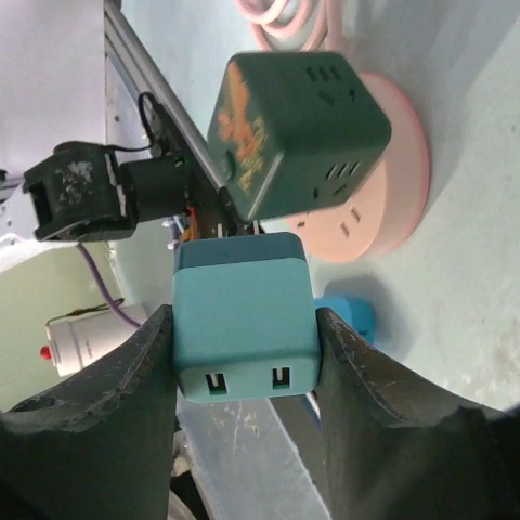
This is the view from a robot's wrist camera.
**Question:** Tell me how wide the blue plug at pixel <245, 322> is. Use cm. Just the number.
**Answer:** 3.8

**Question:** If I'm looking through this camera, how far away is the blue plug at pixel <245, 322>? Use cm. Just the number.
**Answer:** 12.5

